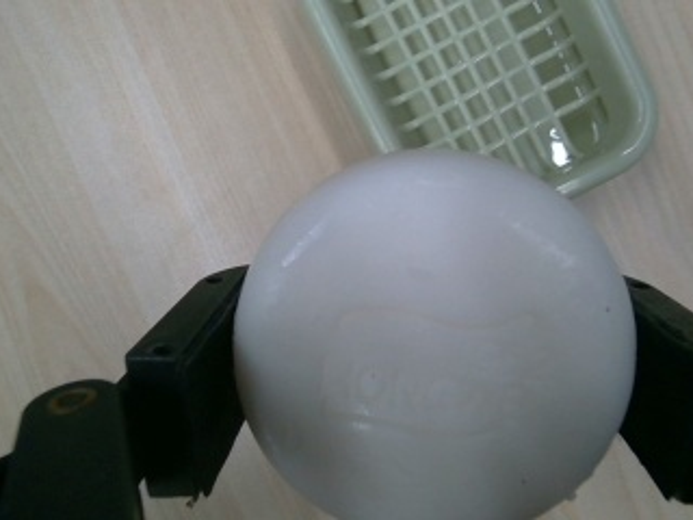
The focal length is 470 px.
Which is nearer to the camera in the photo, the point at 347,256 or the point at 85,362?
the point at 347,256

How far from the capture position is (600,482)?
0.594 ft

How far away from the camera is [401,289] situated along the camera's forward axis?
67mm

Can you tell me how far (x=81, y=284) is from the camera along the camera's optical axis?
0.626 feet

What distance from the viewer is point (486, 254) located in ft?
0.214

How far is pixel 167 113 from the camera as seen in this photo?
18.5cm

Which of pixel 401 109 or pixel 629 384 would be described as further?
pixel 401 109

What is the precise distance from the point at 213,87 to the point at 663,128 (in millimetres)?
172

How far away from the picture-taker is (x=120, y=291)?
19.0cm

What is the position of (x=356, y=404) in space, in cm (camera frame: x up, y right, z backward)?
(-2.1, 0.2, -7.0)

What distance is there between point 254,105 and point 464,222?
138mm

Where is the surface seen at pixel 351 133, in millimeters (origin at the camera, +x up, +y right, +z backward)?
(48, 2, -180)

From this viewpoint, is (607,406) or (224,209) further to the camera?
(224,209)

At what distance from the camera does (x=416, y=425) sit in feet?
0.224

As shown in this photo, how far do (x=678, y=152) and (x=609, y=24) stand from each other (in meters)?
0.063

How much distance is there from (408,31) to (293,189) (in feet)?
0.230

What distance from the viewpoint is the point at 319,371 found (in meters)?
0.071
